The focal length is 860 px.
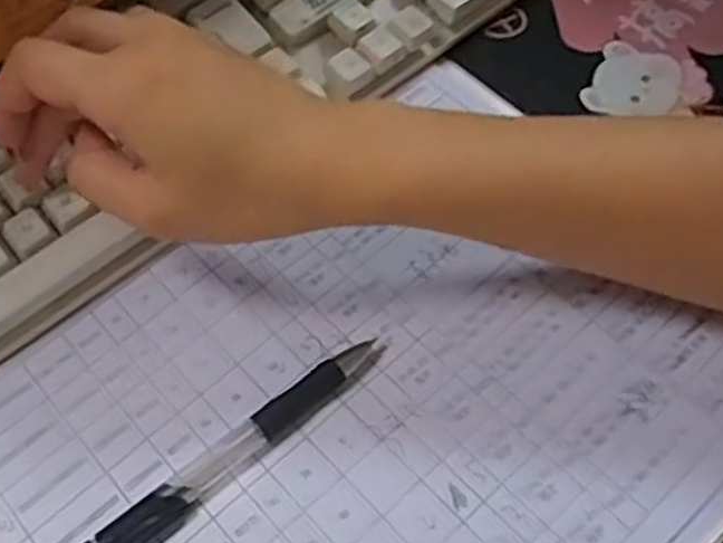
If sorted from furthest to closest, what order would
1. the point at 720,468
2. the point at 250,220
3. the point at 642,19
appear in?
the point at 642,19 → the point at 720,468 → the point at 250,220

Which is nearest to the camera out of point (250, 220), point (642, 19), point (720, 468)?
point (250, 220)

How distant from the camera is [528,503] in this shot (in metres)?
0.307

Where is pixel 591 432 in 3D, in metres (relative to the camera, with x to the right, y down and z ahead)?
(0.081, 0.058, 0.323)

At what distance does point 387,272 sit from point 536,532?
114 millimetres

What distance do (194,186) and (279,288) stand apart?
3.17 inches

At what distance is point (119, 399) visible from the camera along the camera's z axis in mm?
323

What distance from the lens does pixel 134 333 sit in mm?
337

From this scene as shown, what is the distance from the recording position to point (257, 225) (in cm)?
28.6

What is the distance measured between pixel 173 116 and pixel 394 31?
15.1cm

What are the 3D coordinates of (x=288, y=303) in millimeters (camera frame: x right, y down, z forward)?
(-31, 13, 345)

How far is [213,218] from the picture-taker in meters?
0.286

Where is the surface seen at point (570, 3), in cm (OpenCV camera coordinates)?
(9.9, -13.0, 43.1)

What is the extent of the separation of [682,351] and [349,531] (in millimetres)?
143

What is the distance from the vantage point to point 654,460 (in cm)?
31.7

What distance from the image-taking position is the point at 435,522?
30.2 cm

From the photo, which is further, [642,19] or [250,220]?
[642,19]

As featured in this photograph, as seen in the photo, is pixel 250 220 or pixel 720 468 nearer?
pixel 250 220

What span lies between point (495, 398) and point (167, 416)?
12.3cm

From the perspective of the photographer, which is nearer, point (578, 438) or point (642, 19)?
point (578, 438)

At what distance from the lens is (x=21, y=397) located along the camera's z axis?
12.67 inches

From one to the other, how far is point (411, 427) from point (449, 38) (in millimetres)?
189

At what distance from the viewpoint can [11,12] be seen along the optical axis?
313 mm
